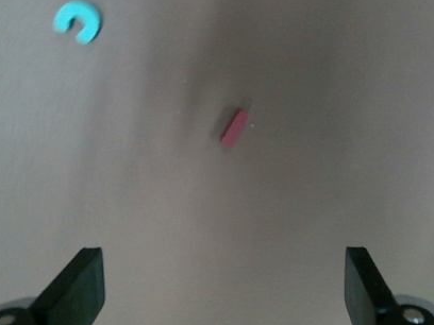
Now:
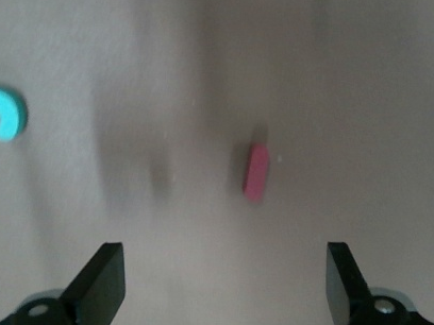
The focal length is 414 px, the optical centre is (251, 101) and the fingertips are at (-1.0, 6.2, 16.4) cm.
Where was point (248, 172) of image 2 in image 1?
[229, 127]
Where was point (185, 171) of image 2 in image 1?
[189, 110]
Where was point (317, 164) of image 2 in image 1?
[275, 138]
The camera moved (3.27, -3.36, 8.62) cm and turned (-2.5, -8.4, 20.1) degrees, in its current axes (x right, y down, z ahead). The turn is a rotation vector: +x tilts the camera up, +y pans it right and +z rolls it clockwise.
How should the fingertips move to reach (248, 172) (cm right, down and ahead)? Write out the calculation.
Same point in image 1: (229, 127)
Lens distortion: small
Corrected for the turn = (229, 127) rotated by (2.5, 8.4, -20.1) degrees = (296, 105)
Disparity in y = 105 - 172 = -67 px
Pixels from centre = 105 - 101 = 4 px
Depth = (focal length × move down - pixels from centre × move ahead) / disparity = (414 × (-3.36) - 4 × 8.62) / (-67) = (-1391.04 - 34.48) / (-67) = -1425.52 / (-67) = 21.3 cm
Right of the camera = (x - centre x) × depth / focal length = (248 - 251) × 21.3 / 414 = -0.2 cm
Down from the camera = (y - centre y) × depth / focal length = (172 - 101) × 21.3 / 414 = 3.7 cm
Offset = (right, down, depth) - fingertips = (-0.2, 3.7, 21.3) - (-1.0, 6.2, 16.4) = (0.8, -2.5, 4.9) cm
Would the fingertips close on that exact spot? no
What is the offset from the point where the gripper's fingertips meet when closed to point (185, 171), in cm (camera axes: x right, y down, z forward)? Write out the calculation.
Same point in image 1: (189, 110)
Lens distortion: small
Corrected for the turn = (189, 110) rotated by (2.5, 8.4, -20.1) degrees = (253, 102)
Disparity in y = 102 - 171 = -69 px
Pixels from centre = 102 - 101 = 1 px
Depth = (focal length × move down - pixels from centre × move ahead) / disparity = (414 × (-3.36) - 1 × 8.62) / (-69) = (-1391.04 - 8.62) / (-69) = -1399.66 / (-69) = 20.3 cm
Right of the camera = (x - centre x) × depth / focal length = (185 - 251) × 20.3 / 414 = -3.2 cm
Down from the camera = (y - centre y) × depth / focal length = (171 - 101) × 20.3 / 414 = 3.4 cm
Offset = (right, down, depth) - fingertips = (-3.2, 3.4, 20.3) - (-1.0, 6.2, 16.4) = (-2.2, -2.8, 3.9) cm
Would the fingertips close on that exact spot? no
